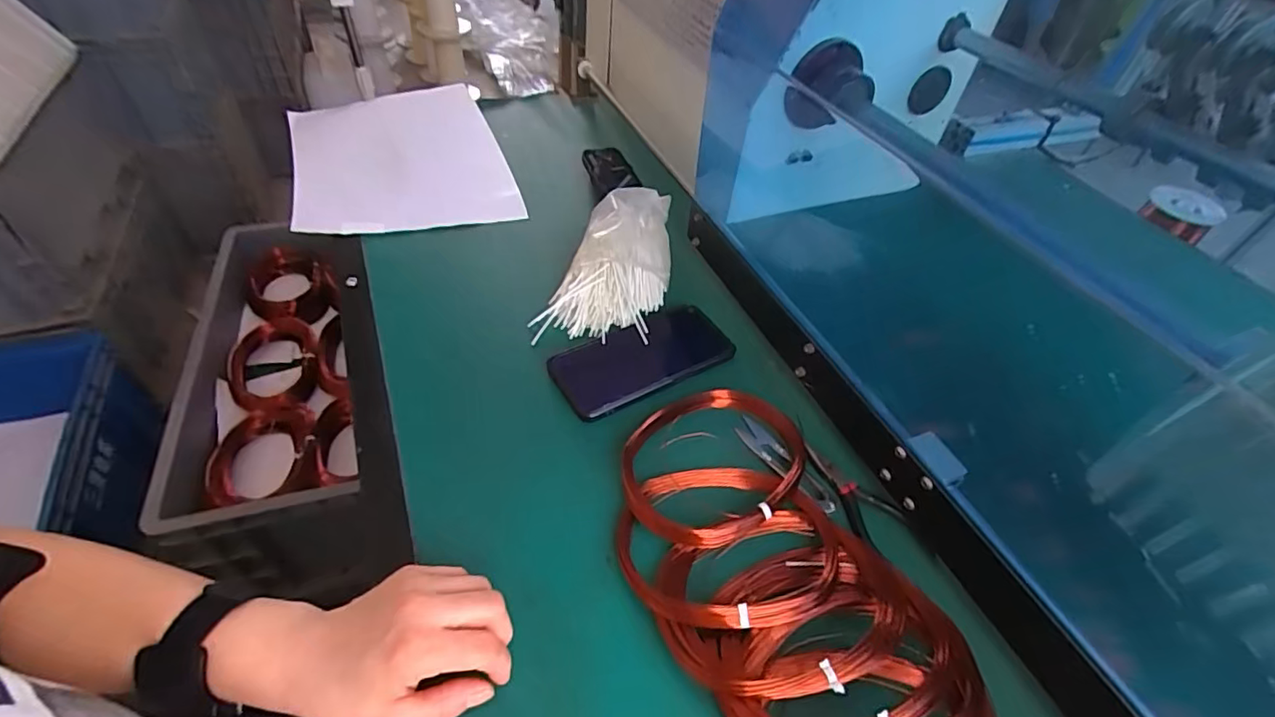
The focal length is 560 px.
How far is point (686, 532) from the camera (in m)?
0.436
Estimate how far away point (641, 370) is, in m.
0.509
